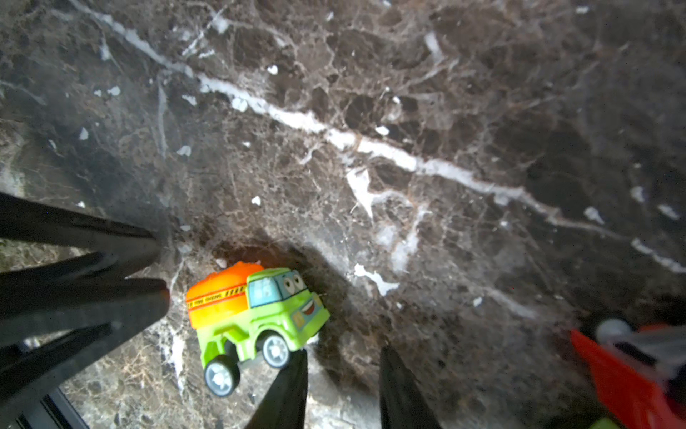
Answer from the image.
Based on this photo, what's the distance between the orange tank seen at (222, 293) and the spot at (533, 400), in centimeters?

approx. 12.0 centimeters

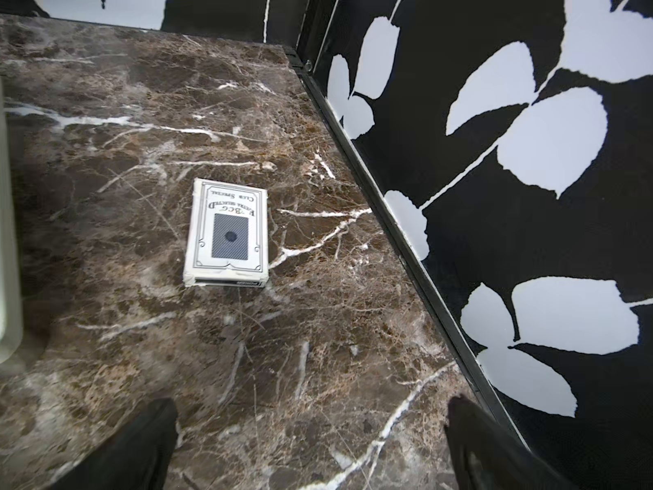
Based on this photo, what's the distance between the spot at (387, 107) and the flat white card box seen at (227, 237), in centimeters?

approx. 29.5 centimeters

